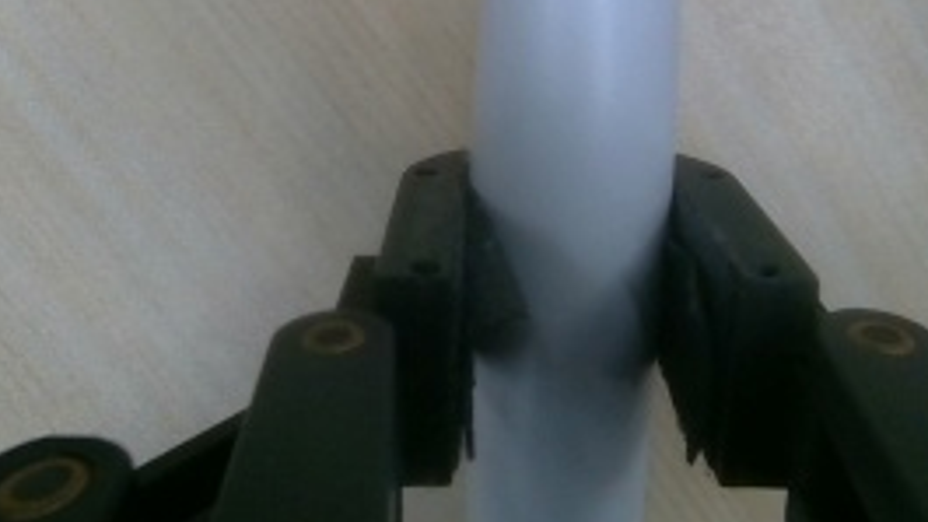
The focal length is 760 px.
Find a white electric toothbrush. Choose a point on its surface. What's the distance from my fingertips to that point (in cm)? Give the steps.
Where the fingertips would meet: at (549, 205), depth ≈ 11.2 cm
White electric toothbrush: at (576, 75), depth ≈ 8.1 cm
Forward = object depth - fingertip depth = 8.1 - 11.2 = -3.1 cm
Right of the fingertips ≈ 0.0 cm
Down from the fingertips ≈ -1.6 cm
Distance = √(forward² + right² + down²) = √((-3.1)² + 0.0² + (-1.6)²) = 3.5 cm
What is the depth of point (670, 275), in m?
0.088
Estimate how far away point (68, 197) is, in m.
0.121
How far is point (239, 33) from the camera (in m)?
0.116
